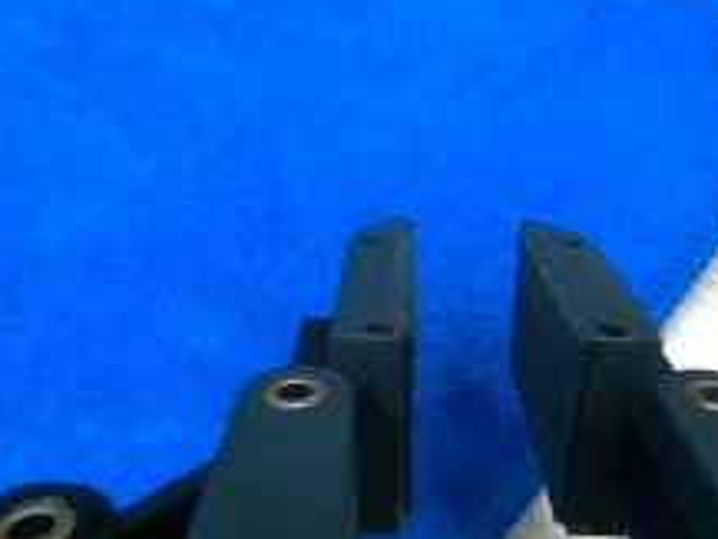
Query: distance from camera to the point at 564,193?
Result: The point at 564,193 sits about 0.14 metres away.
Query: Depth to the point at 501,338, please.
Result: 0.11 metres or so.
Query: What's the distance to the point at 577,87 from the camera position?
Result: The point at 577,87 sits about 0.15 metres away.
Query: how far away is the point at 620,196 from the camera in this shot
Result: 0.14 metres.
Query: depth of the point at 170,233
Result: 0.14 metres from the camera.
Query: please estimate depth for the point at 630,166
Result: 0.14 metres, roughly.
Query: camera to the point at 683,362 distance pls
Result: Roughly 0.12 metres.
